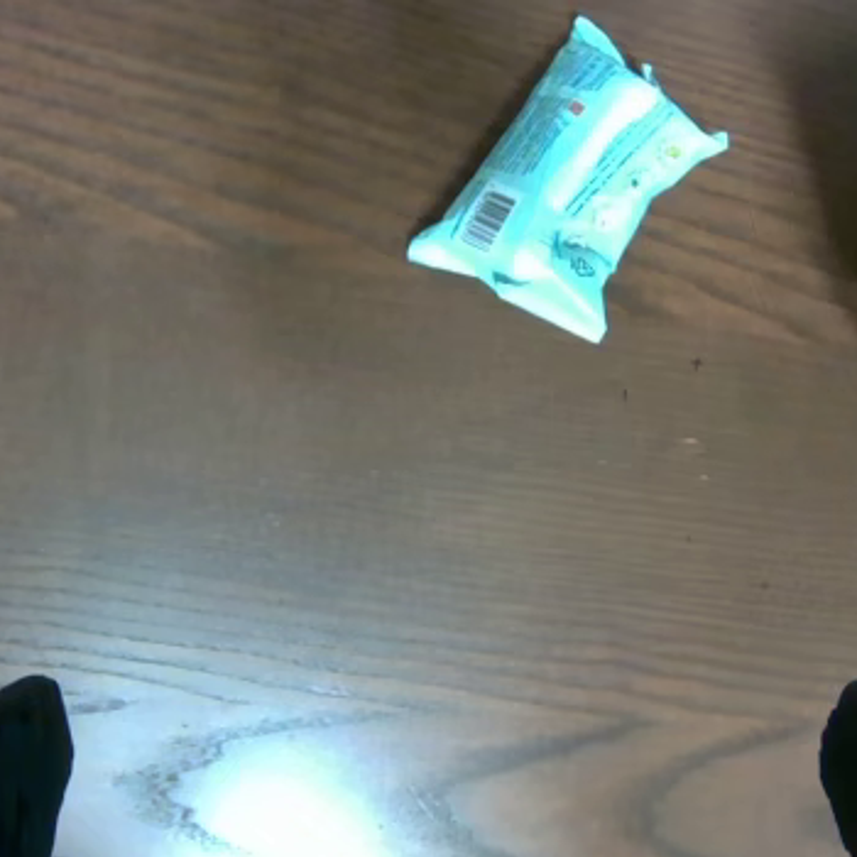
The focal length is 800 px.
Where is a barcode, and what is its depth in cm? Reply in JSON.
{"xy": [498, 204], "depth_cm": 30.8}
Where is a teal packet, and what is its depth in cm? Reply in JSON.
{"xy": [601, 145], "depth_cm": 31.8}
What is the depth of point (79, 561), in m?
0.307
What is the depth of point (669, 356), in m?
0.360
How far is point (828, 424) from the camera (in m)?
0.377
